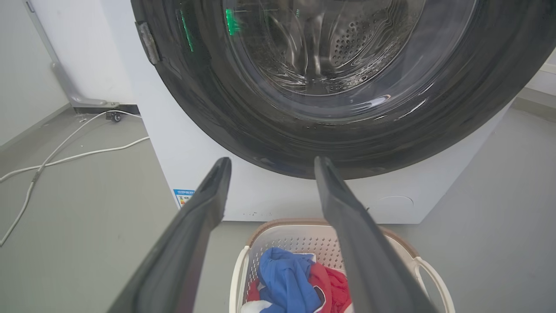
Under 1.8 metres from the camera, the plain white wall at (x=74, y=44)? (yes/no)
yes
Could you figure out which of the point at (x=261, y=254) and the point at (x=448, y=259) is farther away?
the point at (x=448, y=259)
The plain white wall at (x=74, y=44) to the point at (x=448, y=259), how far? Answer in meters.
1.441 metres
